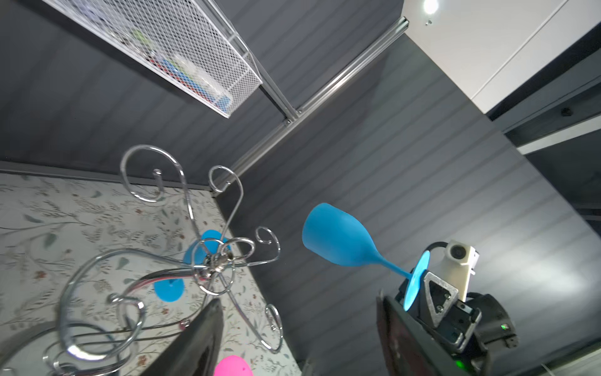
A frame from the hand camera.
Estimate the camera's range to the spot at 284,152.
=> Depth: 85.8 cm.
What's the depth of the spot at 136,27 in this frame?
=> Estimated at 27.4 cm.
Let me know whether the spot at 444,158 is farther from the camera than 30 cm.
=> Yes
